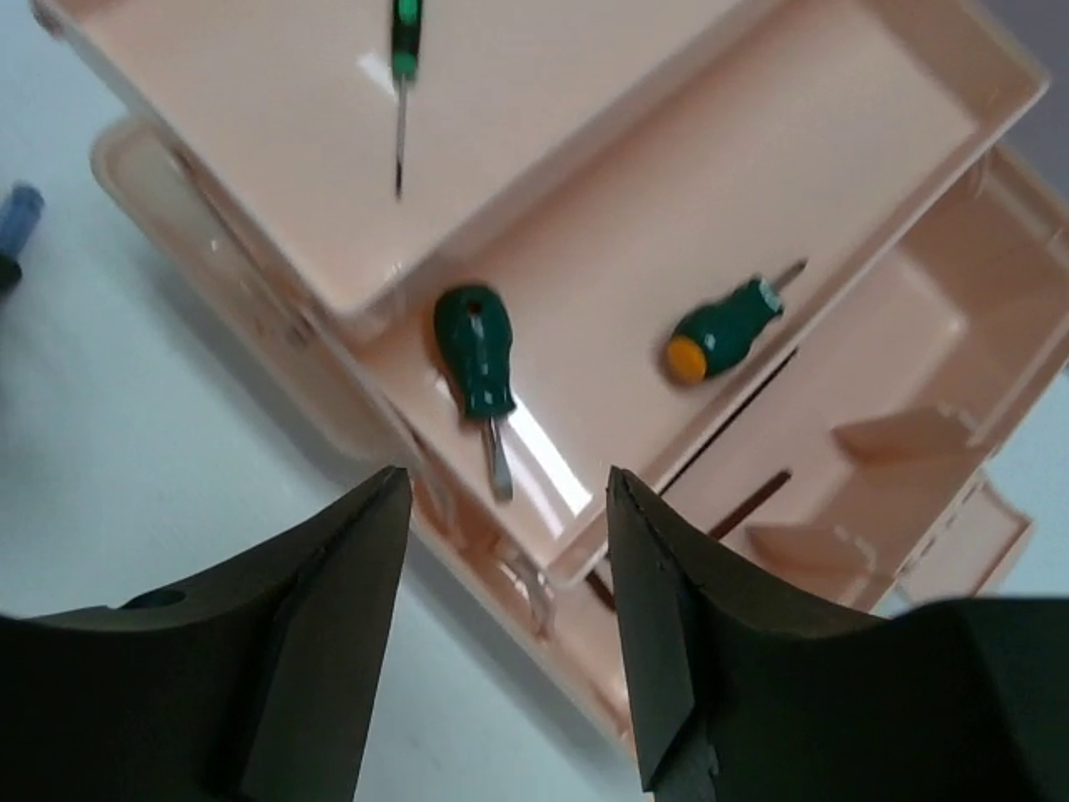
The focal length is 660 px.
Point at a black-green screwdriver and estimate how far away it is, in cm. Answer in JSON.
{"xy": [401, 47], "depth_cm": 24.6}
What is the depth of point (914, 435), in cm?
40.8
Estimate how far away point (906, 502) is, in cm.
39.1
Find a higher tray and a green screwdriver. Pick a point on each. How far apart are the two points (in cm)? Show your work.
Higher tray: pixel (552, 102), depth: about 25.6 cm
Green screwdriver: pixel (475, 356), depth: about 28.0 cm
Offset across the image: about 10.3 cm
Depth offset = 28.0 - 25.6 = 2.4 cm
Distance = sqrt(offset across the image^2 + depth offset^2) = sqrt(10.3^2 + 2.4^2) = 10.6 cm
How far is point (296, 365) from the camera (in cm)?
32.0
